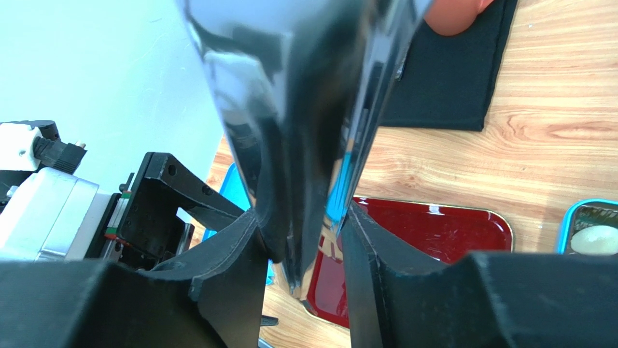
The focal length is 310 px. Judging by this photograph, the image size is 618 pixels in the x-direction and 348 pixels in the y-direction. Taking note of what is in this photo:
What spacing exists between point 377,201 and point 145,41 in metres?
0.496

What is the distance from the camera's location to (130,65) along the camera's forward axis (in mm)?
549

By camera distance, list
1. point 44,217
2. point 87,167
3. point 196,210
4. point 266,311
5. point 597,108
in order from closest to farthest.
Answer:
1. point 44,217
2. point 196,210
3. point 597,108
4. point 266,311
5. point 87,167

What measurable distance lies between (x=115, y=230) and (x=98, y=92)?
449 millimetres

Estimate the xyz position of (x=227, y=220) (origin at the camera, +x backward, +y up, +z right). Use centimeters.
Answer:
(-24.6, -3.7, -6.2)

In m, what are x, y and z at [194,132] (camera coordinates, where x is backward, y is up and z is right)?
(-0.651, 0.085, -0.232)

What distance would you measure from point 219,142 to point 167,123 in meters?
0.117

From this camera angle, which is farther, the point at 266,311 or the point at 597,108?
the point at 266,311

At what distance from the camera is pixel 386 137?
0.451 metres

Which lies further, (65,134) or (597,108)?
(65,134)

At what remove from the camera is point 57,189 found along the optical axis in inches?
5.44

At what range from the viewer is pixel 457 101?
0.399 meters

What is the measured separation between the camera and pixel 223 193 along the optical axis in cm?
60.4

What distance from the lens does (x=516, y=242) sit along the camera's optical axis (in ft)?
1.078

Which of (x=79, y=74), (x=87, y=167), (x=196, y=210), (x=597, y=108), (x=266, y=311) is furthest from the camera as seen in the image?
(x=87, y=167)

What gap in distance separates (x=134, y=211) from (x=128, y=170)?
1.462 ft

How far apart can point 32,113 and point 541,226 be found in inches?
27.50

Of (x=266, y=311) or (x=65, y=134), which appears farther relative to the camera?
(x=65, y=134)

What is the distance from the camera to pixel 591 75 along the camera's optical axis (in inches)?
13.30

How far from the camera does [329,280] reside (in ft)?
1.405

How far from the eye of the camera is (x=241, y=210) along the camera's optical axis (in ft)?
0.822

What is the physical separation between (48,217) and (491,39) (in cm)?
48.2

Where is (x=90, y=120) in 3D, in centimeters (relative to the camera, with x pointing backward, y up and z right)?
(-52.4, 8.9, -36.5)
